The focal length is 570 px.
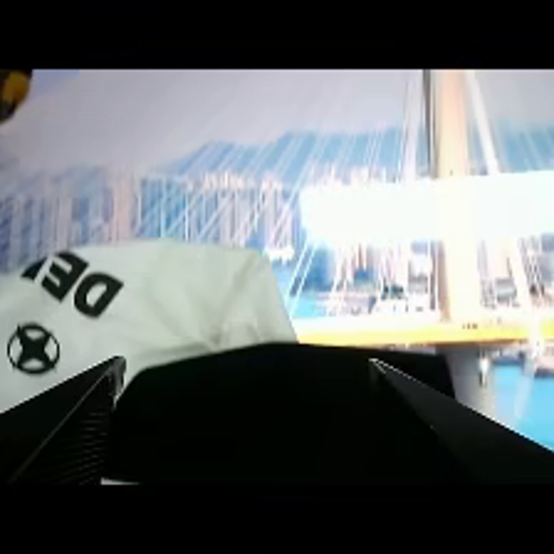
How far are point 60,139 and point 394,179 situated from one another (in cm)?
33.6

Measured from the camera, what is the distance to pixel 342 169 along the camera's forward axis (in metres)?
0.529

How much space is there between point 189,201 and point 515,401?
0.343m

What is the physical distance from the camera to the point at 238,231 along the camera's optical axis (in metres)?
0.536

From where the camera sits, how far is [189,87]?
55.8 centimetres

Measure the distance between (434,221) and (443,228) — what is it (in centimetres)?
1.1

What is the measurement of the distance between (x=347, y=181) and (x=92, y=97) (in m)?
0.273

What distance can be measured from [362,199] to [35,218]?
322mm

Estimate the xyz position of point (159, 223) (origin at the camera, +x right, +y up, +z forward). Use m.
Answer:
(-0.078, 0.081, 0.551)

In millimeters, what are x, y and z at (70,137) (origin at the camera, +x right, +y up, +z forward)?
(-173, 174, 581)

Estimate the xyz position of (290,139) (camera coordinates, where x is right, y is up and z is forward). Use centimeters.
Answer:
(4.8, 15.8, 53.5)

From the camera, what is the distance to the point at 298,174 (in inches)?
21.13

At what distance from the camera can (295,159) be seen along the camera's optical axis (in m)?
0.539

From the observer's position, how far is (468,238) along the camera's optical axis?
1.646 feet

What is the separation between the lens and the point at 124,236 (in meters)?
0.554

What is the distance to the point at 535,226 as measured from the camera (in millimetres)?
491

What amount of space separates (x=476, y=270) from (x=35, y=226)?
1.380 feet

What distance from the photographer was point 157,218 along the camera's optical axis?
1.811ft
